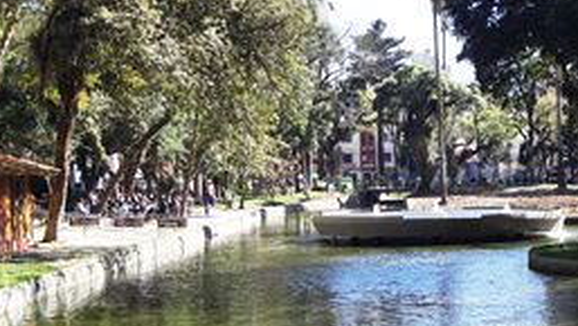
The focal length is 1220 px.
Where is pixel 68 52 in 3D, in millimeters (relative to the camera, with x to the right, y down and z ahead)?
(-6049, -3035, 34834)

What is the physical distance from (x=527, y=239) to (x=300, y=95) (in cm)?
1208

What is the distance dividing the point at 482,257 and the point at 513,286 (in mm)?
9239

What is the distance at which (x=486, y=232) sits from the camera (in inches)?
1648

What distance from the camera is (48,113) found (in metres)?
51.5

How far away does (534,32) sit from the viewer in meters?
32.6

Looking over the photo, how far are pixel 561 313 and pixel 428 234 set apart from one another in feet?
71.8

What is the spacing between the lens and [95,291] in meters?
28.1

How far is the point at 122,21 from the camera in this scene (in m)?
33.8

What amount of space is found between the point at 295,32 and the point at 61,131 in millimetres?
7775

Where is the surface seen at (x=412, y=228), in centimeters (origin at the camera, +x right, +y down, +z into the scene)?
(432, 227, 4251)

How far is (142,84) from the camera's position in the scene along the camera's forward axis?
1456 inches

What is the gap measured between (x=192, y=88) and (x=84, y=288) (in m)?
8.91

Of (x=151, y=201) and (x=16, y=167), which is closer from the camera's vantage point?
(x=16, y=167)

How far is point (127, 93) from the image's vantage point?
38619 mm

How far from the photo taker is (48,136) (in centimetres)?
5454

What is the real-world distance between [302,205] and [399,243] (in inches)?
1295

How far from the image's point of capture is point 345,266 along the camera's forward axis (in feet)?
109

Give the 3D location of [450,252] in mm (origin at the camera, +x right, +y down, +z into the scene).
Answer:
(5002, 2779, 37517)
